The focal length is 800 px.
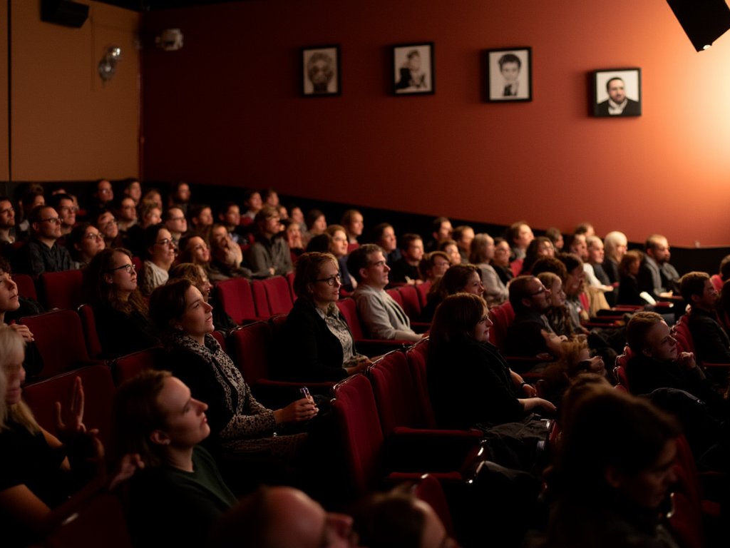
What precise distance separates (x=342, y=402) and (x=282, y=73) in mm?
7410

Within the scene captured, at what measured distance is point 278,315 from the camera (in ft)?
12.1

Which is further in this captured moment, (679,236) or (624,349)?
(679,236)

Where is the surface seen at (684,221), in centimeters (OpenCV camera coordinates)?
(318, -52, 805)

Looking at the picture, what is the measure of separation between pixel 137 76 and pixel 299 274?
22.4ft

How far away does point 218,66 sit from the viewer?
939cm

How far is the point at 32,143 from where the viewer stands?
26.2 feet

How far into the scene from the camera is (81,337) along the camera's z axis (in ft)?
11.0

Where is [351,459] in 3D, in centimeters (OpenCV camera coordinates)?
(-4, 53, 229)

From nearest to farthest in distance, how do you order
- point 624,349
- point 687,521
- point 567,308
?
point 687,521, point 624,349, point 567,308

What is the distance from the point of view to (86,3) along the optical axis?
8.42 m

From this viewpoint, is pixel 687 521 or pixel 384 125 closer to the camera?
pixel 687 521

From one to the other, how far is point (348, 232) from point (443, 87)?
211 cm

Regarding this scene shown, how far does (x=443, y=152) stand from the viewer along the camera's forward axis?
866 centimetres

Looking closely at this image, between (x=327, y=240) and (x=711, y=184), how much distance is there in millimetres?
4587

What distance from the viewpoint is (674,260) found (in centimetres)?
803

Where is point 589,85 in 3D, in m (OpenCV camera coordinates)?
(2.27, -1.91, 8.15)

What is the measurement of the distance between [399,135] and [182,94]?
8.95 feet

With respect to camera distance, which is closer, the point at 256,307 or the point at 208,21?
the point at 256,307

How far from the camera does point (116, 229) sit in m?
5.84

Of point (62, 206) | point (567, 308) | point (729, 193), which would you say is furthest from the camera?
point (729, 193)

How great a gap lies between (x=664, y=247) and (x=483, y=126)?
90.0 inches

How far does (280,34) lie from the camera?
9090 mm
